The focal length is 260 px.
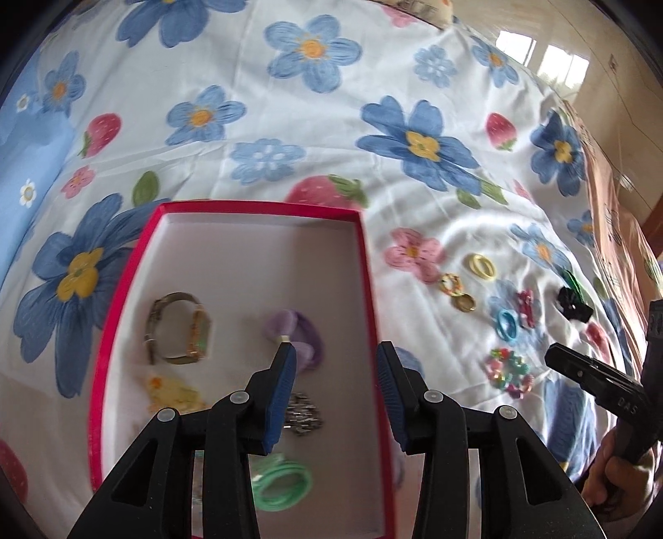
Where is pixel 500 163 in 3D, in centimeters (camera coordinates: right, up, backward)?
(43.0, 31.4, -51.0)

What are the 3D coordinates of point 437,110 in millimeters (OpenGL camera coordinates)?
(230, 392, -446)

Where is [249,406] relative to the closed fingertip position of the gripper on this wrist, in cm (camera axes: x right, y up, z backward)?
(-2.7, -0.4, 6.0)

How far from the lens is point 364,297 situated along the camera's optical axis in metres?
0.21

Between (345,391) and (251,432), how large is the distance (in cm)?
12.5

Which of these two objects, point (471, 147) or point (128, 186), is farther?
point (471, 147)

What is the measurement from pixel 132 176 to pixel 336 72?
396 mm

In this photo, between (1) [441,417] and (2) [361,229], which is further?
(2) [361,229]

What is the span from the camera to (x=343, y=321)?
0.21 m

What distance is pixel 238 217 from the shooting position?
23.9 cm

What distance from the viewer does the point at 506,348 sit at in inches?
9.18

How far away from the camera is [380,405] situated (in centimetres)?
16.3

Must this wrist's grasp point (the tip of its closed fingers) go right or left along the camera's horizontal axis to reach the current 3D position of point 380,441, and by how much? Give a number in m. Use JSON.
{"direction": "right", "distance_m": 0.031}

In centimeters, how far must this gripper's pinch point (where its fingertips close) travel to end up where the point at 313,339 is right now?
7.0

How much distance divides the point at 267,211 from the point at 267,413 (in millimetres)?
210

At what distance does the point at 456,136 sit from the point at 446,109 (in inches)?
2.80

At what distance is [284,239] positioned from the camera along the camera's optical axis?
0.806 ft

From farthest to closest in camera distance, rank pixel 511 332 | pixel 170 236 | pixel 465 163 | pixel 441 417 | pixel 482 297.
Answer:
pixel 465 163, pixel 482 297, pixel 511 332, pixel 170 236, pixel 441 417

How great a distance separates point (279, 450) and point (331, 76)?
21.20 inches

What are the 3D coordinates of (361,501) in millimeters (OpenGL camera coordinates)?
(18, -154, -131)

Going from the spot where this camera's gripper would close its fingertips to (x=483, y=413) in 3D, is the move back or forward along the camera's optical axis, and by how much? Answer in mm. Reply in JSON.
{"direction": "back", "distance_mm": 63}

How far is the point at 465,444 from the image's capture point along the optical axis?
0.05 metres

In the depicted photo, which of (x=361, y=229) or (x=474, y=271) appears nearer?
(x=361, y=229)

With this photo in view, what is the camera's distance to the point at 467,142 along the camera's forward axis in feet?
1.61

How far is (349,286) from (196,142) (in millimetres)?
350

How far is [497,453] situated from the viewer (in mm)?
50

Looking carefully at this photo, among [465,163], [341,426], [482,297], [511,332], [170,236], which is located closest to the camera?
[341,426]
